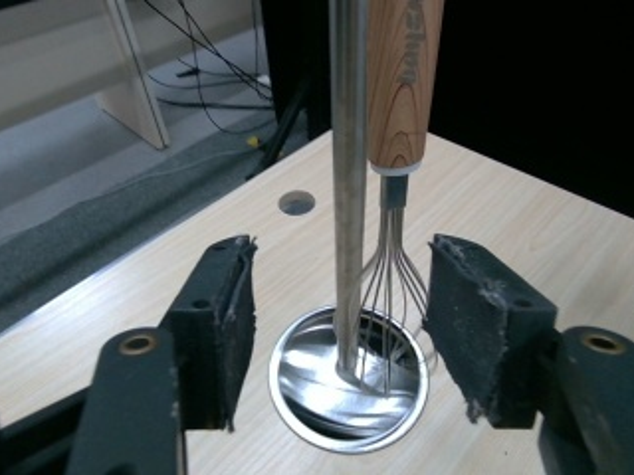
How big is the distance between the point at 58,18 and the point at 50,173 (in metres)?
0.639

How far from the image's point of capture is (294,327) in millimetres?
433

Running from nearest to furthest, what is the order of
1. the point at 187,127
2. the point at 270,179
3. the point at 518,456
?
the point at 518,456 → the point at 270,179 → the point at 187,127

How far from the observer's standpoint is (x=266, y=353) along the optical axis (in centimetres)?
42.1

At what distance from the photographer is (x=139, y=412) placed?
0.053 metres

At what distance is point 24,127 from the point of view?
195.4 centimetres

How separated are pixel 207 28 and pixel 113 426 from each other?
1991 mm

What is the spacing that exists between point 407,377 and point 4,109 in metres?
1.514

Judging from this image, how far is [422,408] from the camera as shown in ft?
1.239

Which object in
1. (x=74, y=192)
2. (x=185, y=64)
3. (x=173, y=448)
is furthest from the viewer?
(x=185, y=64)

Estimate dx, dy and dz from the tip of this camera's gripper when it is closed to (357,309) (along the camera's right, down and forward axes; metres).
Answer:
(0.024, 0.047, 0.214)

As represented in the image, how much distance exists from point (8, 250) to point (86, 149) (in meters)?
0.587

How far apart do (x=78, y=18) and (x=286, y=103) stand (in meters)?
0.755

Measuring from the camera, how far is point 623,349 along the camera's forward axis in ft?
0.215

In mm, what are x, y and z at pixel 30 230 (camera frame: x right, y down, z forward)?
(-1010, -25, 1484)

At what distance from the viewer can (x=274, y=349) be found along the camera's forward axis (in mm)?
419

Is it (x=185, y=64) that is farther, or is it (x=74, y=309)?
(x=185, y=64)

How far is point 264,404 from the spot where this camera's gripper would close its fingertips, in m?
0.311

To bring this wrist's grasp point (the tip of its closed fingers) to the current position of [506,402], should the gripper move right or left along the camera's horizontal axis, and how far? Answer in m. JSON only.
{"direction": "right", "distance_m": 0.027}

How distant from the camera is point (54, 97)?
1419 mm

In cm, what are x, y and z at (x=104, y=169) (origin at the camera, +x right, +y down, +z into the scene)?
(-86.4, -27.7, 171.9)

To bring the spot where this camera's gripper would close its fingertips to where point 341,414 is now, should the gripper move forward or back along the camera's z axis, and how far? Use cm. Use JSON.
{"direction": "forward", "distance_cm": 26.1}

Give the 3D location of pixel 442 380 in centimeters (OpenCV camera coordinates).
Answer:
(11.5, 13.2, 39.7)

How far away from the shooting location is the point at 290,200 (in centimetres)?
58.2

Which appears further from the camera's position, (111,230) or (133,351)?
(111,230)

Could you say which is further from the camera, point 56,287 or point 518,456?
point 56,287

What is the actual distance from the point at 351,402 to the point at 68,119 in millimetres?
2139
